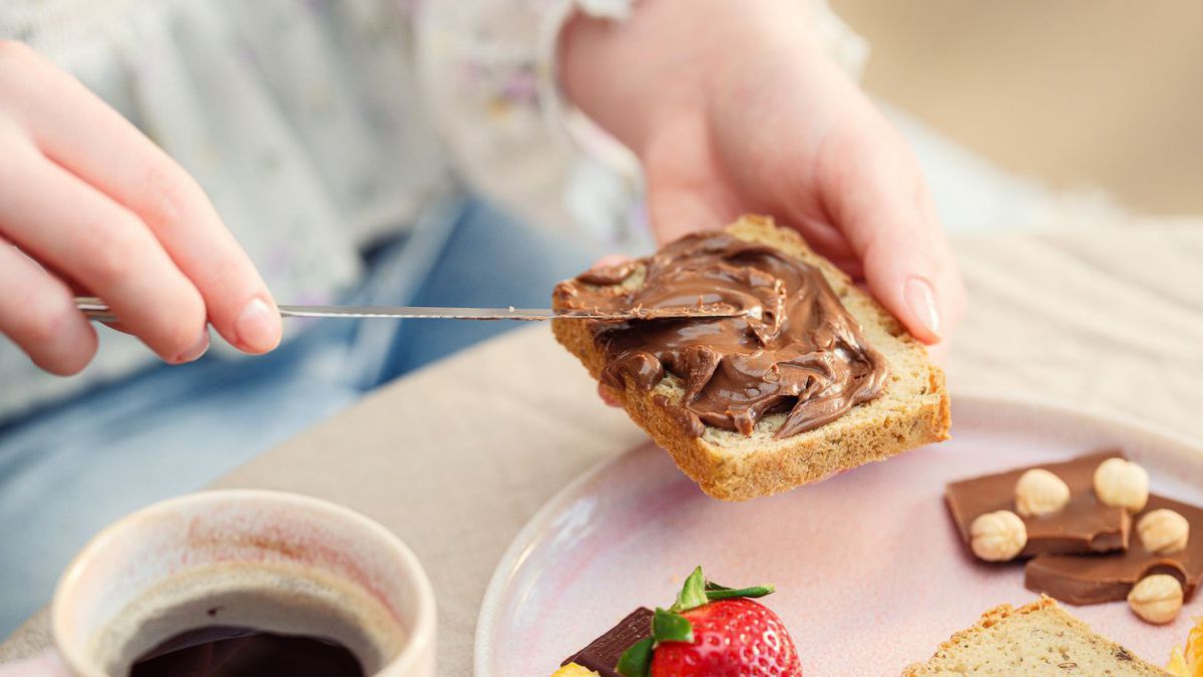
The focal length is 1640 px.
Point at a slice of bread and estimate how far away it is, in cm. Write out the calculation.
Position in the image: (812, 447)
Opposite edges: (618, 400), (945, 396)
Size in pixels = sqrt((945 - 618)^2 + (400 - 396)^2) = 327 px
Real size ≈ 8.9 cm
Depth = focal length * real size / size in pixels = 1640 * 8.9 / 327 = 44.6 cm
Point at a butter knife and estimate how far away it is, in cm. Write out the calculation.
Position in the image: (417, 311)
Opposite edges: (76, 306), (745, 311)
Size in pixels = sqrt((745 - 76)^2 + (311 - 306)^2) = 669 px
Real size ≈ 17.2 cm
Depth = focal length * real size / size in pixels = 1640 * 17.2 / 669 = 42.2 cm
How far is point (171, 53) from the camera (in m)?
0.58
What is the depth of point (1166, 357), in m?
0.53
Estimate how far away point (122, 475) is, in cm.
55.7
